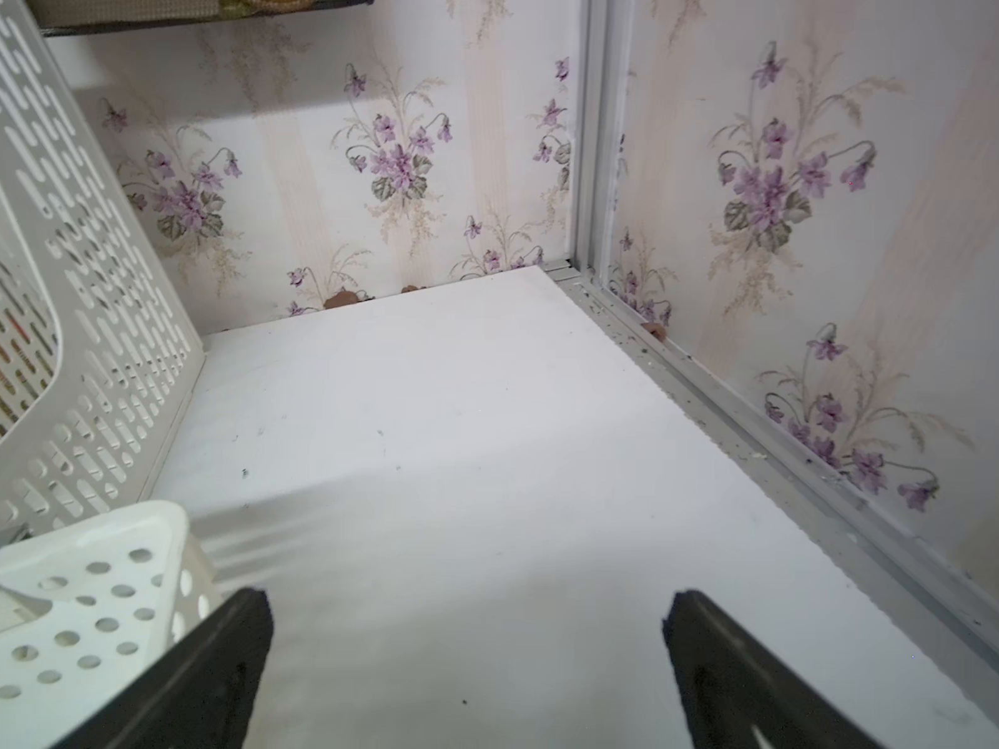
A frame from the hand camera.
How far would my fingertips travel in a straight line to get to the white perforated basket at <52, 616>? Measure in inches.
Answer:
Approximately 7.2 in
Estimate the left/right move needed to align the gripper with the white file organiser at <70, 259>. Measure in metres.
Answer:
Left 0.236 m
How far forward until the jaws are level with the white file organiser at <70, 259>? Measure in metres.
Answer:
Approximately 0.188 m
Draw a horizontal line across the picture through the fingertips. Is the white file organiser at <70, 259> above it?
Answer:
Yes
